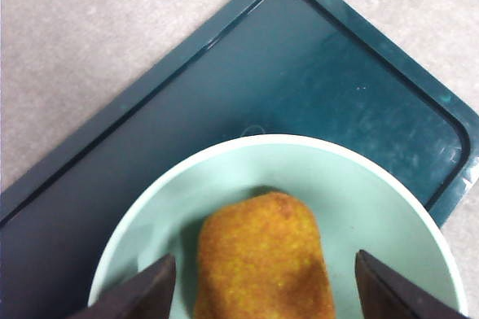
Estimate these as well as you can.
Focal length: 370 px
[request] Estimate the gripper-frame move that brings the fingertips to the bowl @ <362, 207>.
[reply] right: 3.9 cm, then up: 0.4 cm, then forward: 3.3 cm
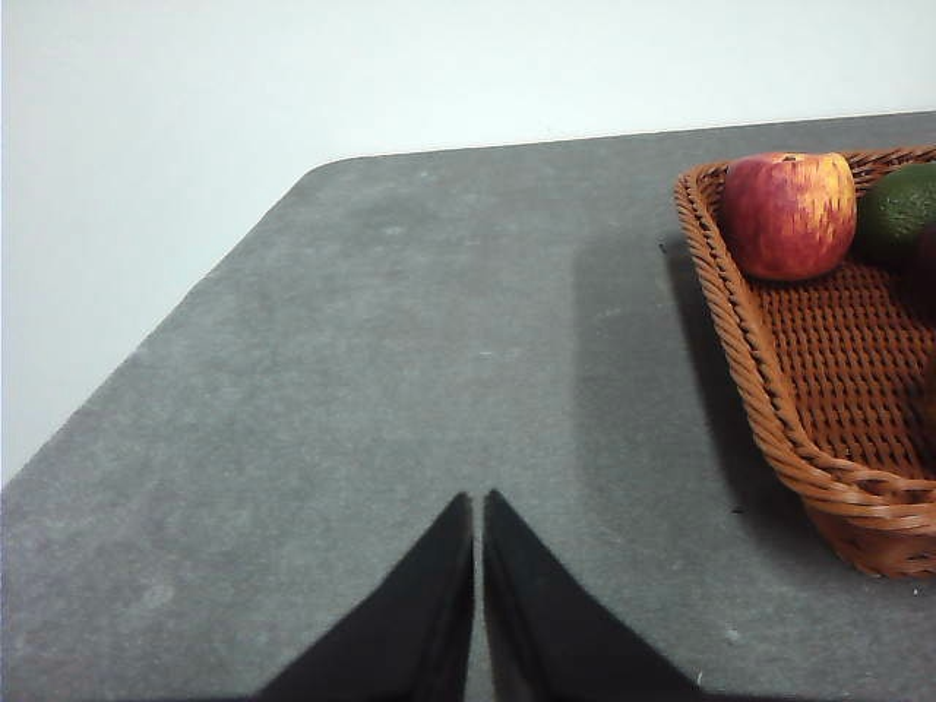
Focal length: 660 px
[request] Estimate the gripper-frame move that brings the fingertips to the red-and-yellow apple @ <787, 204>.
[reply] right: 15.9 cm, then up: 2.2 cm, then forward: 24.6 cm
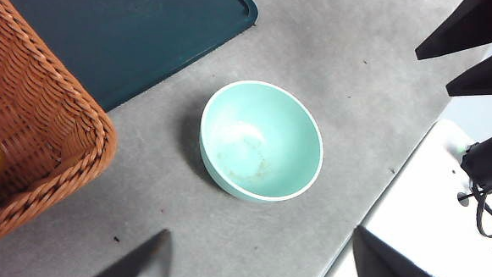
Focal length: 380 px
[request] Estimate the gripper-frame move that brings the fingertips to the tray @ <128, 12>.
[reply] left: 14.5 cm, then up: 6.1 cm, then forward: 32.9 cm
